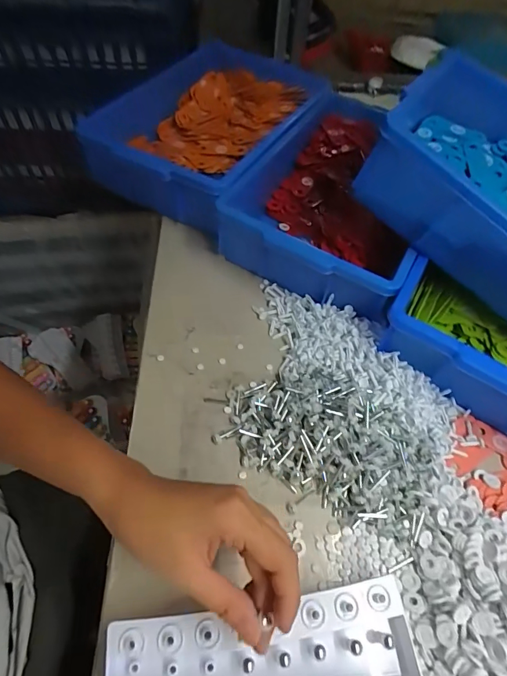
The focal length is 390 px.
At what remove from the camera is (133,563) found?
1.158ft

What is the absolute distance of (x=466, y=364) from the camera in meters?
0.39

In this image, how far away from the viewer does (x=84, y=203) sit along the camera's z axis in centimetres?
102.8

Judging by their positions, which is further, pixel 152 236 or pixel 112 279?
pixel 112 279

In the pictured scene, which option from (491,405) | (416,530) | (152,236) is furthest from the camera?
(152,236)

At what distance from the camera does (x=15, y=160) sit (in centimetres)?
97.2

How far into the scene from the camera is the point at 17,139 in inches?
37.03

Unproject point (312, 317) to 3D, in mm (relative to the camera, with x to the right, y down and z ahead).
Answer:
(73, -26, 493)

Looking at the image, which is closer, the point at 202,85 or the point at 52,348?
the point at 202,85

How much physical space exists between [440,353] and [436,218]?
138 mm

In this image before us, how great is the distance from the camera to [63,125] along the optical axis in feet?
3.00

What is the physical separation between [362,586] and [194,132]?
704 mm

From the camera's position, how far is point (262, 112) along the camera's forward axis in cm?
74.6

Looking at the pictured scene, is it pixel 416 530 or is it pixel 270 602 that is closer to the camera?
pixel 270 602

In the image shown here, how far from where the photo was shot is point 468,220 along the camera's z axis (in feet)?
1.26

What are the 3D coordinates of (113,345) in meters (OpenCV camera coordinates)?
(-0.421, 0.023, 1.190)

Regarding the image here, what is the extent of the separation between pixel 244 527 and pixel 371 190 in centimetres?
35.9

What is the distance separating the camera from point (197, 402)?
44.1cm

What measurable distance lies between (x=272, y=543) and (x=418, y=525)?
7.64 inches

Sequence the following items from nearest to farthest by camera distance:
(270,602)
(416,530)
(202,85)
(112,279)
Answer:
(270,602)
(416,530)
(202,85)
(112,279)

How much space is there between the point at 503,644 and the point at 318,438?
8.09 inches

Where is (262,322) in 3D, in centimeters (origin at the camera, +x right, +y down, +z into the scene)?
(1.2, -1.9, 50.4)

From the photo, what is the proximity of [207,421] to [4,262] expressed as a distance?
918mm
